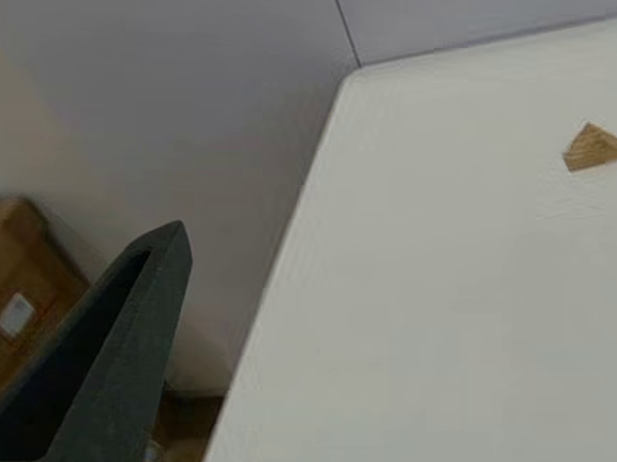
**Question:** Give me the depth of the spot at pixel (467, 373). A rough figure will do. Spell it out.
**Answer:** Forty-one centimetres

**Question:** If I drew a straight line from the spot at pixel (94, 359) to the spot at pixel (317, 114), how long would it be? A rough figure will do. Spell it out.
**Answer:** Seventy-six centimetres

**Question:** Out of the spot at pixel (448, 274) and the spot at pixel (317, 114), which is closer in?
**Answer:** The spot at pixel (448, 274)

